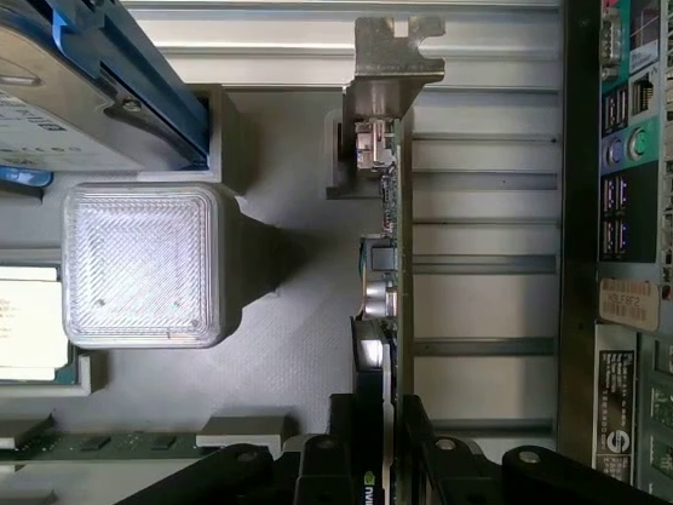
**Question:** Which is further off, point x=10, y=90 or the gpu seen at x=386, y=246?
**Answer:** It would be the gpu seen at x=386, y=246.

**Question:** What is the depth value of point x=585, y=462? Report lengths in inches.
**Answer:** The depth is 8.2 inches.

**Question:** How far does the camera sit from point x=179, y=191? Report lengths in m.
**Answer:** It's roughly 0.082 meters from the lens.

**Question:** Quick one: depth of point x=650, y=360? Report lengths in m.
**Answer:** It's 0.198 meters away.

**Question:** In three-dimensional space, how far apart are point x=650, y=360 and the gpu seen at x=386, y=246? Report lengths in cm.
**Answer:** About 13.1 centimeters, straight-line.

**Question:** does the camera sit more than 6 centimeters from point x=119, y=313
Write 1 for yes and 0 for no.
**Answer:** 1

